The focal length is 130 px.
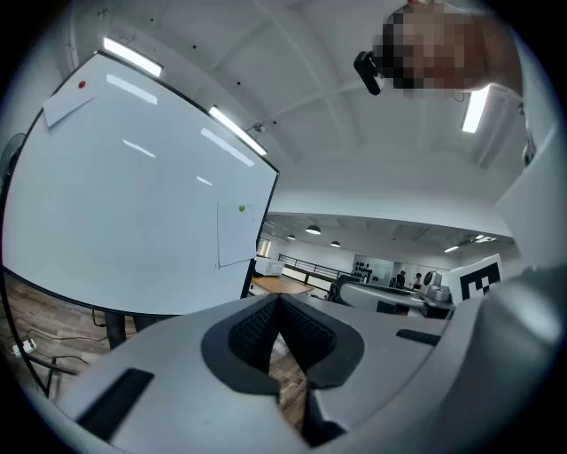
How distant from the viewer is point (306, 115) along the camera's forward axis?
2029 millimetres

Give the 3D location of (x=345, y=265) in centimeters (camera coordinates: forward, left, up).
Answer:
(505.9, -253.2, -159.0)

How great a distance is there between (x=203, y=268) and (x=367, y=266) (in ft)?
20.730

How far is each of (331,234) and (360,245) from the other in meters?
1.274

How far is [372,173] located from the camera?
2.244 metres

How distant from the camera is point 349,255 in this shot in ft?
16.709

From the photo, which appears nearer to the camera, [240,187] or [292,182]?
[240,187]

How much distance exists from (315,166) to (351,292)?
134.76 inches

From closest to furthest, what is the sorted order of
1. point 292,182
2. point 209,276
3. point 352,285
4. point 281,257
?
1. point 352,285
2. point 209,276
3. point 292,182
4. point 281,257

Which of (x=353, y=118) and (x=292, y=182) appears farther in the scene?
(x=292, y=182)

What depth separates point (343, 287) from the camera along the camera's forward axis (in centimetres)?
14.9

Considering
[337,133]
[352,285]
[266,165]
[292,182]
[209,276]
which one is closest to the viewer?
[352,285]

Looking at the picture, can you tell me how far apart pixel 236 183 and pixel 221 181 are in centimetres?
7.6

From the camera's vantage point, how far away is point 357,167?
2.456 meters

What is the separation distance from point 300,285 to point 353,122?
3.051m

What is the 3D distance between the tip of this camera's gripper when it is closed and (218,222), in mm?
525

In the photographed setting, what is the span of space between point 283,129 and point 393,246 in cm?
555.3

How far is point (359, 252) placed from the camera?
5.056 m

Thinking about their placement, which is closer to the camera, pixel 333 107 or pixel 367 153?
pixel 333 107

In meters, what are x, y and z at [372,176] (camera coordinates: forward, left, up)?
(2.233, -1.745, 0.990)

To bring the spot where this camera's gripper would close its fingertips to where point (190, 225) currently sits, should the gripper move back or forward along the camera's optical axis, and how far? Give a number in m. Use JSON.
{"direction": "forward", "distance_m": 0.346}

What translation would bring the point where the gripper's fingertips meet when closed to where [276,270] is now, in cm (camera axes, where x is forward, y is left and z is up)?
(209.0, 11.3, -69.8)

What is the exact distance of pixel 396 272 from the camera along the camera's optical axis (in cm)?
446.2

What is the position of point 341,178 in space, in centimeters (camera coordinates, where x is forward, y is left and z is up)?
(260.0, -123.4, 101.5)

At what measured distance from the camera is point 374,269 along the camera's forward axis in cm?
500.6

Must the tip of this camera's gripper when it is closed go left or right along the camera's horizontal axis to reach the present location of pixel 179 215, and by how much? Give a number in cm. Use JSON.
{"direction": "left", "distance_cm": 38.7}

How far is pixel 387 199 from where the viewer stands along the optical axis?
1956 millimetres
